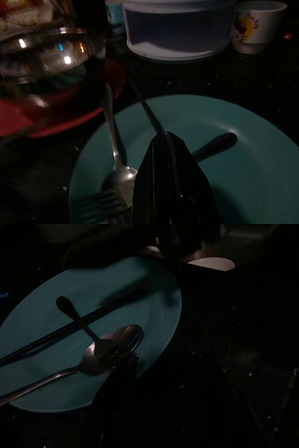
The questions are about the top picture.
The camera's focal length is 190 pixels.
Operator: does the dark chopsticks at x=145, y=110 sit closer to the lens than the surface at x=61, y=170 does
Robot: No.
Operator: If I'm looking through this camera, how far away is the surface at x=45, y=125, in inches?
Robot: About 9 inches.
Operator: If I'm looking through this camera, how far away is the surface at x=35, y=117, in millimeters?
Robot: Looks like 240 millimeters.
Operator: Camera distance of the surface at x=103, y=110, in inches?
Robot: The surface at x=103, y=110 sits about 9 inches away.
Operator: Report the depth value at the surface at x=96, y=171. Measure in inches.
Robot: 7 inches, roughly.
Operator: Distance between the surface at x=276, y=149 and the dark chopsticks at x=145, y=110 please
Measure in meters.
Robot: About 0.15 meters.
